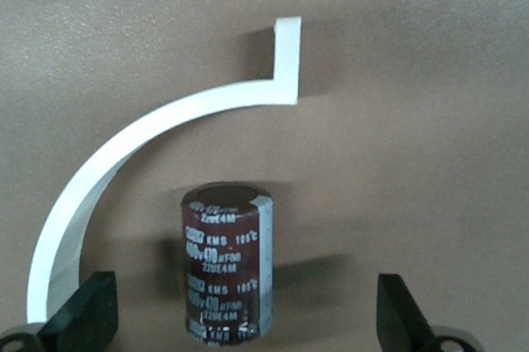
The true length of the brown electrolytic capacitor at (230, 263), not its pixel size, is 0.052m.
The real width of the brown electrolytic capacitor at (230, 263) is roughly 0.027m.
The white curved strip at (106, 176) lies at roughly 0.139m from the camera.
